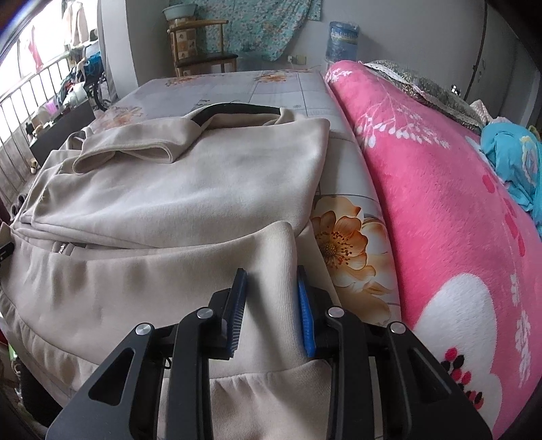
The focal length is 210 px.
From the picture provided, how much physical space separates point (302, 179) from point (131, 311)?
6.49 inches

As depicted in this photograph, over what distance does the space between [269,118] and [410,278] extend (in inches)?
9.42

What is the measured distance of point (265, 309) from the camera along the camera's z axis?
10.5cm

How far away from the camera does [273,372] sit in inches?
3.55

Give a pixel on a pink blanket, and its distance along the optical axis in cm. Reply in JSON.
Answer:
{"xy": [440, 210], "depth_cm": 14.7}

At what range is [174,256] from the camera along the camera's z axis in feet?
0.409

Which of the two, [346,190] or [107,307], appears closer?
[107,307]

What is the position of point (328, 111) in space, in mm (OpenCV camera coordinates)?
(97, -182, 292)

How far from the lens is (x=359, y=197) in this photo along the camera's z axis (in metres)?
0.175

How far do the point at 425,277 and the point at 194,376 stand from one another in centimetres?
16.5

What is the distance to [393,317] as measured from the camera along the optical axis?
4.49 inches

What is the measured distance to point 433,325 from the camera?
102mm

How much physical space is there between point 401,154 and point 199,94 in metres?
0.400

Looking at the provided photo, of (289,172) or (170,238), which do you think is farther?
(289,172)

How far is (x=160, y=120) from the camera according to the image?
214mm

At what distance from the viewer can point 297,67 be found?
4.836ft

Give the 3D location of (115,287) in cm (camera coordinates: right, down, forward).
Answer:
(-11.3, 4.6, 12.0)

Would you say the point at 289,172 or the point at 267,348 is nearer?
the point at 267,348
